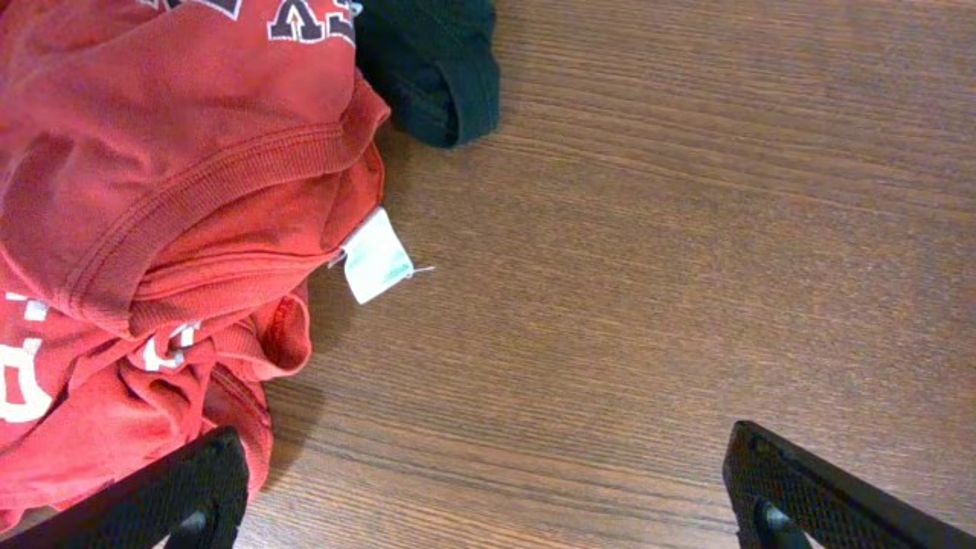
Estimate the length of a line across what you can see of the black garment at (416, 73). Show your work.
Actual size ≈ 6.5 cm
Edge pixels: (365, 73), (499, 73)
Size in the image = 499 - 365 = 134 px
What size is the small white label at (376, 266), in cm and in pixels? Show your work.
Actual size ≈ 3.2 cm
Edge pixels: (357, 229), (388, 288)
Size in the image = √((388 - 357)² + (288 - 229)²) = 67 px
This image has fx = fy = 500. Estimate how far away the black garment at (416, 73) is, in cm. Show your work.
Depth = focal length × actual size / size in the image = 500 × 6.5 / 134 = 24.3 cm
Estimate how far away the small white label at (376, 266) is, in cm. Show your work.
Depth = focal length × actual size / size in the image = 500 × 3.2 / 67 = 23.9 cm
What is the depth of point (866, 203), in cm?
22.7
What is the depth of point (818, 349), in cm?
22.1
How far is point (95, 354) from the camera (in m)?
0.184
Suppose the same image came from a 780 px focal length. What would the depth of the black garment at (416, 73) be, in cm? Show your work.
Depth = focal length × actual size / size in the image = 780 × 6.5 / 134 = 37.8 cm
